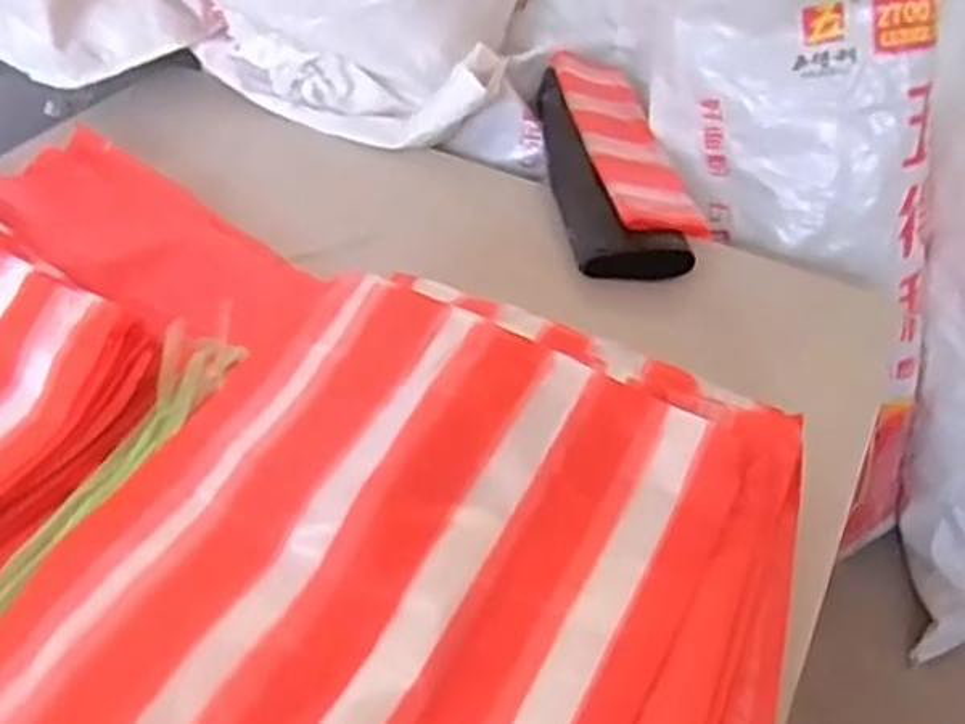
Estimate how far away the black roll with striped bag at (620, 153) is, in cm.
90.3
